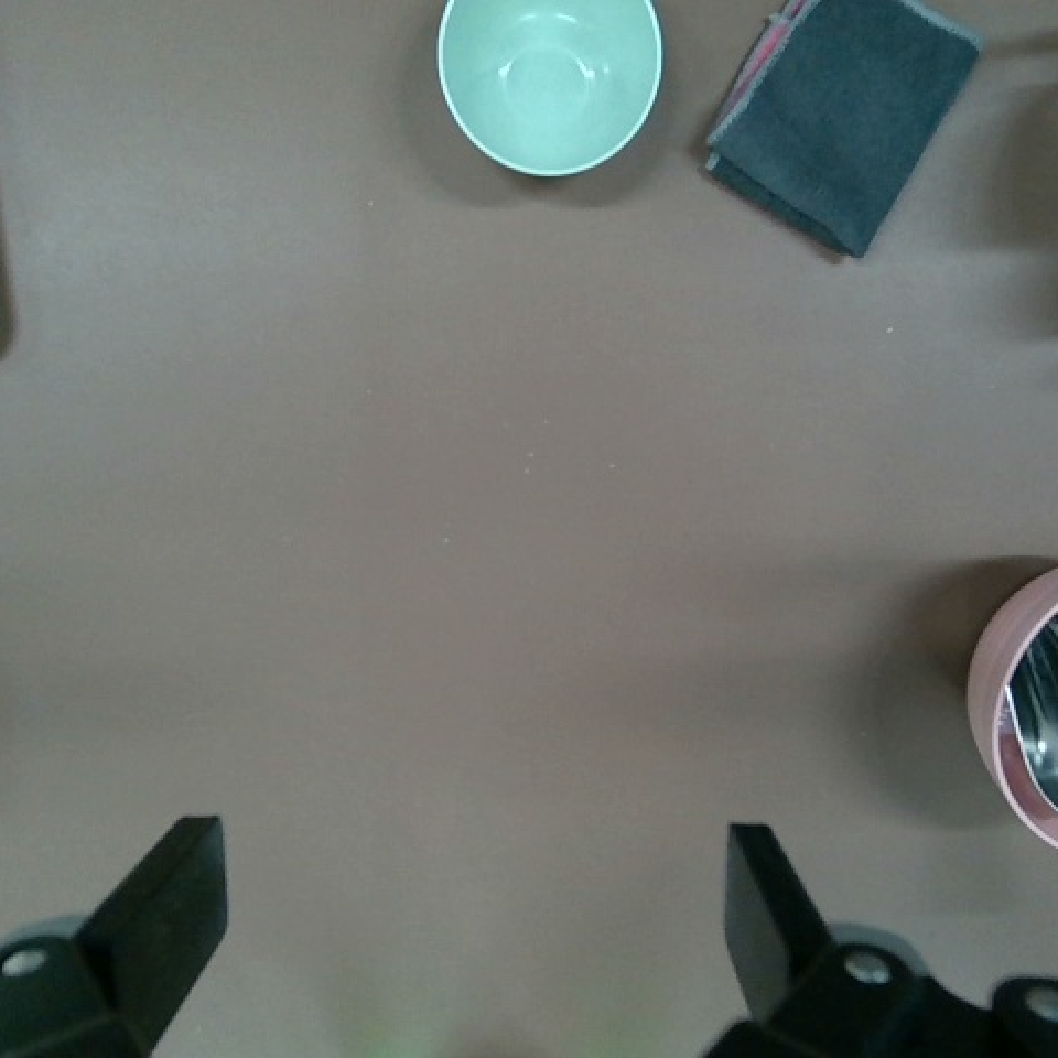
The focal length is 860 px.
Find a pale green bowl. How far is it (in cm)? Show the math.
Pixel: (549, 82)
Edge pixels: (444, 88), (655, 88)
Span in the image = 655 − 444 = 211 px
True span ≈ 11.6 cm
Depth = focal length × true span / span in the image = 860 × 11.6 / 211 = 47.3 cm
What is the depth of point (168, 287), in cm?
52.0
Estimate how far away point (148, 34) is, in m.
0.49
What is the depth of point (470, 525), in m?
0.56
